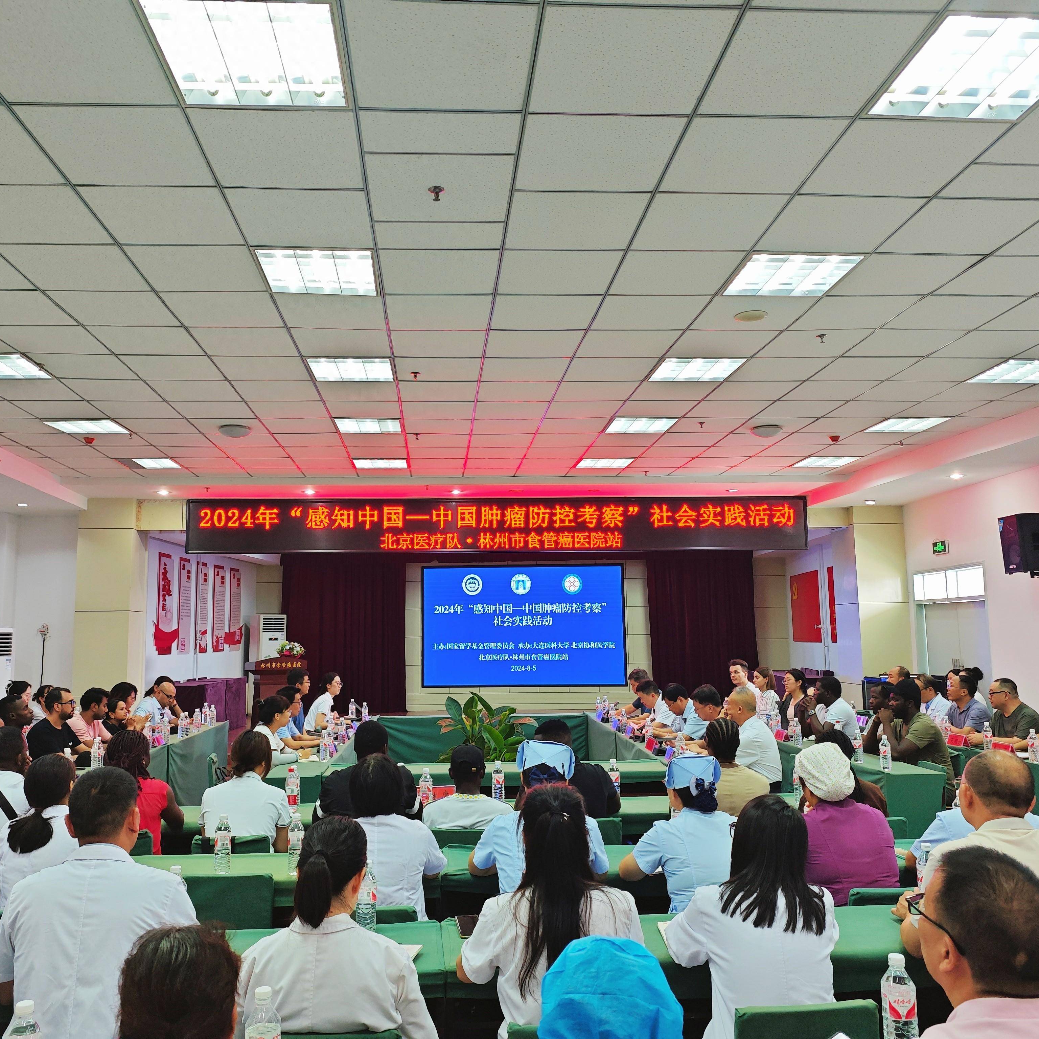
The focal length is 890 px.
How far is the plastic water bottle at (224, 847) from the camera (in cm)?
346.3
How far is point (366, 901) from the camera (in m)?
2.875
